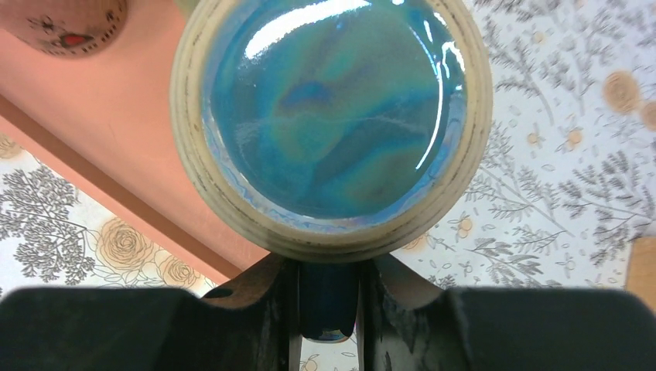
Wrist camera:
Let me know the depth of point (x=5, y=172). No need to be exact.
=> Its depth is about 223 mm.
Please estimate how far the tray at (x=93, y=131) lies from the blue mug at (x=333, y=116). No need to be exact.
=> 206 mm or so.
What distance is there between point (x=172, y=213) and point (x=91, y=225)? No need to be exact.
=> approx 60 mm
